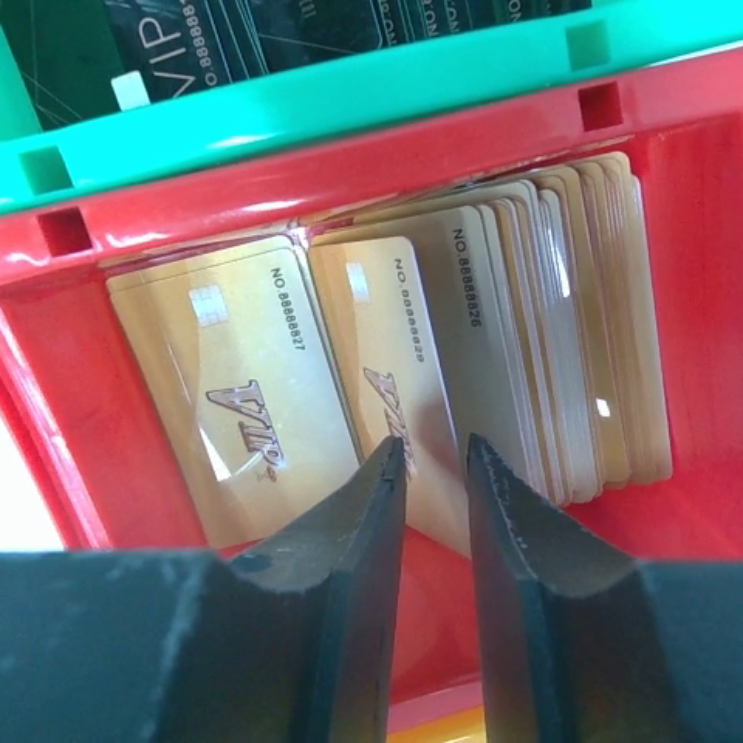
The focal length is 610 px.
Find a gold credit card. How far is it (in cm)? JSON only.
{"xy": [220, 325], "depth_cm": 17.3}
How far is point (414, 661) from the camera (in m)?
0.143
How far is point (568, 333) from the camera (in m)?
0.156
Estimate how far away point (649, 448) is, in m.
0.168
